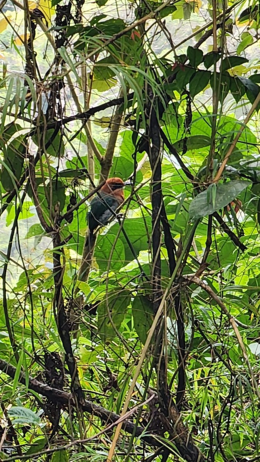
The perched bird @ (101,218), length end to end?
1. 7 cm
2. 15 cm
3. 3 cm
4. 32 cm
4
At what distance from the camera does the perched bird @ (101,218) appear?
1. 229 cm
2. 466 cm
3. 327 cm
1
